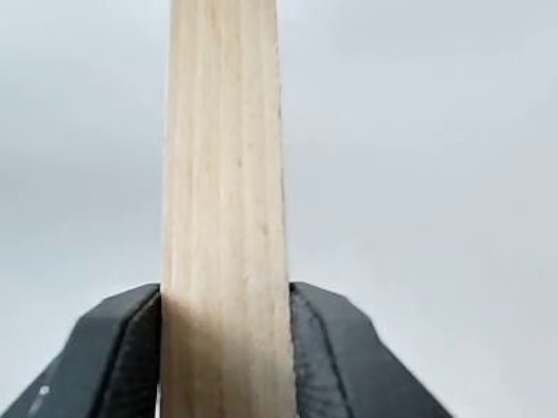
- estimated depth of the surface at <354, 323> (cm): 7.2
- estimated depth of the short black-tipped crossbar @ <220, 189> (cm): 10.1
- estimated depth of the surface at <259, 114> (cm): 10.9
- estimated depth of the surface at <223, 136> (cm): 10.6
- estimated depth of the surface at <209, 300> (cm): 8.9
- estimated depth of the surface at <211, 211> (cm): 9.9
